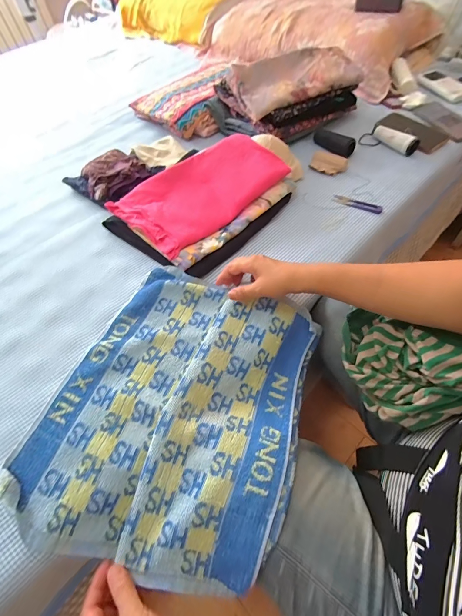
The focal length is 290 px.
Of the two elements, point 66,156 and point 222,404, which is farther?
point 66,156

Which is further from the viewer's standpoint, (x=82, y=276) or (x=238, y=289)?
(x=82, y=276)

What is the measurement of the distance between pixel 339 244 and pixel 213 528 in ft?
1.714

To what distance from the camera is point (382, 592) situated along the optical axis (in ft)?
1.005

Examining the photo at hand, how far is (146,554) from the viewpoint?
33.5 cm

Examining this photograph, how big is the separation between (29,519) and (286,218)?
0.616m

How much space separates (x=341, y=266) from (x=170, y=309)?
27.5 cm

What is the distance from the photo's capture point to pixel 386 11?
32.21 inches

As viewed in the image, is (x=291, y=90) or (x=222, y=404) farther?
(x=291, y=90)

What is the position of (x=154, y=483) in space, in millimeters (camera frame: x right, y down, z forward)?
(-93, 211, 355)

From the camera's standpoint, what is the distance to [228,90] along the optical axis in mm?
726

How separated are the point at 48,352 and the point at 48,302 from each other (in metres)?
0.096

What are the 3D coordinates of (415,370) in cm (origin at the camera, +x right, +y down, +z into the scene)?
(23.9, 8.1, 38.1)

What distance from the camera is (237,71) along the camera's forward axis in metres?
0.702

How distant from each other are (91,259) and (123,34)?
131.3cm

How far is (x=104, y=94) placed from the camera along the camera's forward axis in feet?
3.844

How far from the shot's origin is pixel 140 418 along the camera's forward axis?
0.398 m

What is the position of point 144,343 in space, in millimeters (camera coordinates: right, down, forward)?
(-134, 55, 453)

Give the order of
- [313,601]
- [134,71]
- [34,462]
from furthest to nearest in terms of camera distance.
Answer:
[134,71] > [34,462] > [313,601]

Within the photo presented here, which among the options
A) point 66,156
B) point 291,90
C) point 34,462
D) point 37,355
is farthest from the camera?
point 66,156

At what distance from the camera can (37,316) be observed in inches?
19.38

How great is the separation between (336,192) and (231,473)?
582 mm

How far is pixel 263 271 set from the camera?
42.4 centimetres
